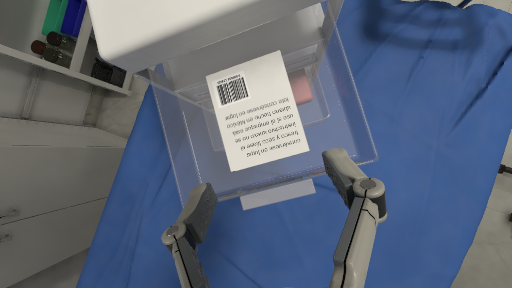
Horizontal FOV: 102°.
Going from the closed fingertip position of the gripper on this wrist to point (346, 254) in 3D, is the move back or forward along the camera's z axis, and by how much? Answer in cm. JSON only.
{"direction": "back", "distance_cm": 6.2}

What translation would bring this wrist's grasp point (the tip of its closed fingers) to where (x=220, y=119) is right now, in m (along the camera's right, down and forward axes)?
(-0.038, -0.046, 0.057)

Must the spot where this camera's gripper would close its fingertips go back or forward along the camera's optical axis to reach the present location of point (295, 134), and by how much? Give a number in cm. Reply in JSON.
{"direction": "forward", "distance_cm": 4.6}

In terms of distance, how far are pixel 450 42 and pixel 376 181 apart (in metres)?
0.462

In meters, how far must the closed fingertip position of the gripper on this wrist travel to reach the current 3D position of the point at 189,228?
0.050

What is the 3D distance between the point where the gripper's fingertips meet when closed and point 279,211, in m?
0.316

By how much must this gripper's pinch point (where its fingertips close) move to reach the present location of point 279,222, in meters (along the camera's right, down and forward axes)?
(0.041, 0.134, 0.293)

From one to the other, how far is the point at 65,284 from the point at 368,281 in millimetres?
1515

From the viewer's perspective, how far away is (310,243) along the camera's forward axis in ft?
1.347

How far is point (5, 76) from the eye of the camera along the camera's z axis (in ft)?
3.147

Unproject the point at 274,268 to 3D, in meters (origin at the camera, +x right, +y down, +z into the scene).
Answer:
(0.037, 0.252, 0.421)

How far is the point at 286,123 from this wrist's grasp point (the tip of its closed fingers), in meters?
0.066

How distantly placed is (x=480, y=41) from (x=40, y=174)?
1339 mm

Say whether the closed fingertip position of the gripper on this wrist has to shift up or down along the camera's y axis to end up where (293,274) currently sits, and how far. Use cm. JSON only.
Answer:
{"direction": "down", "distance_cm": 23.6}

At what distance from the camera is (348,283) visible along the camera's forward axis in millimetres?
61

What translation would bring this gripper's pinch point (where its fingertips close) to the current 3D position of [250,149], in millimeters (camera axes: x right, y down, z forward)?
(-12, -20, 52)

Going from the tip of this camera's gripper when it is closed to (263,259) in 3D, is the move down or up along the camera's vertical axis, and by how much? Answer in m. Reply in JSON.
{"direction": "down", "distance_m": 0.211}

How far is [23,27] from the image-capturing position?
0.964m

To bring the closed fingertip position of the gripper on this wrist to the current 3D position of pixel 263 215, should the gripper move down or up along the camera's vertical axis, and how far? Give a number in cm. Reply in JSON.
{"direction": "down", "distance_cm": 12.2}

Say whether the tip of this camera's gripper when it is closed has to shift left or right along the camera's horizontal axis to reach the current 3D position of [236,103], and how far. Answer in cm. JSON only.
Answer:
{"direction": "left", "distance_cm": 2.4}
